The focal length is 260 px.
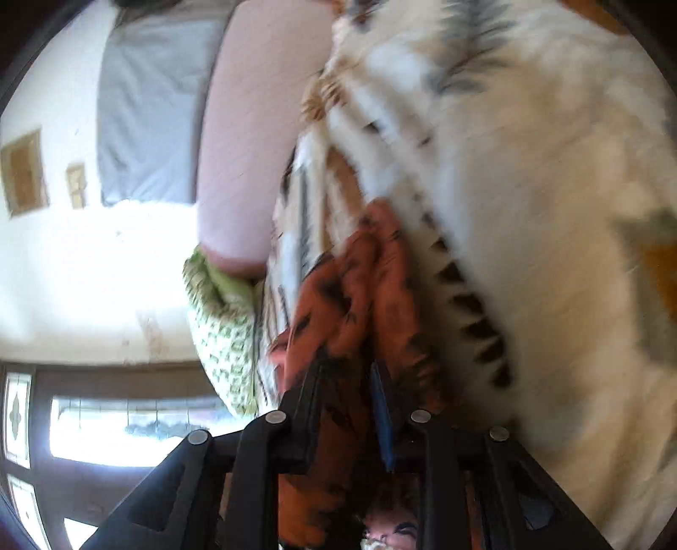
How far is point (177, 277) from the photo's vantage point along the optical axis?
0.953m

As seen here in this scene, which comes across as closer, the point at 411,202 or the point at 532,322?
the point at 532,322

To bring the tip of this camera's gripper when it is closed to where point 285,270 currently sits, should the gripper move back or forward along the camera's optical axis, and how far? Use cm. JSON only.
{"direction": "forward", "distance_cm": 32.2}

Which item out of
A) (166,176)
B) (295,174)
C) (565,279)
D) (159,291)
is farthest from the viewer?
(159,291)

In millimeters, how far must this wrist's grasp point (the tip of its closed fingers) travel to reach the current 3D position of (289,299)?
319

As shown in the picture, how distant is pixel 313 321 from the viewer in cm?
13.6

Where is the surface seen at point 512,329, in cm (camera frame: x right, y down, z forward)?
(7.9, 1.5, 10.3)

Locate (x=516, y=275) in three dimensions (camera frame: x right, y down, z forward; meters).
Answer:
(0.079, -0.011, 0.100)

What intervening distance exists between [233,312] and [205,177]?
344 millimetres

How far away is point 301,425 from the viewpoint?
82 millimetres

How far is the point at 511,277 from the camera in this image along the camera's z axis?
10.2 cm

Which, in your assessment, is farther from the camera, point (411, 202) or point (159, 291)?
point (159, 291)

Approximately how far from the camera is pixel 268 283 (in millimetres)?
591

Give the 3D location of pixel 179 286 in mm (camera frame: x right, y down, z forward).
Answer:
(-728, -55, 997)

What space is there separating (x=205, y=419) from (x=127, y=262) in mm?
871

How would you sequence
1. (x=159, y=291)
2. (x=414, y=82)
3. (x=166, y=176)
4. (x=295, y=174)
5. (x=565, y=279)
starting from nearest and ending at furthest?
(x=565, y=279) < (x=414, y=82) < (x=295, y=174) < (x=166, y=176) < (x=159, y=291)

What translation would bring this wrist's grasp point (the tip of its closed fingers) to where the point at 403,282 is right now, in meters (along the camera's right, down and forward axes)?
(0.030, -0.045, 0.003)

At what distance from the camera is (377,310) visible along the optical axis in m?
0.132

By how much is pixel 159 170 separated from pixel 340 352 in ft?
2.291

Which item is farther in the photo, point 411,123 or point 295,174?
point 295,174

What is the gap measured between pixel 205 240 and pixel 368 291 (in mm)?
631

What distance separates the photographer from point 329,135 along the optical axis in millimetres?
260

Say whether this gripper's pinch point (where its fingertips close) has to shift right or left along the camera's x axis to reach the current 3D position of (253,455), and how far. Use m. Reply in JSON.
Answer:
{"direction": "left", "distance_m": 0.027}

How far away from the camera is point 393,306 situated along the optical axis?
0.419 ft

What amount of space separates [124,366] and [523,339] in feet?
5.597

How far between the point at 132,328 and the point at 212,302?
90.0 centimetres

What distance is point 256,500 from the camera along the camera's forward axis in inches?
1.87
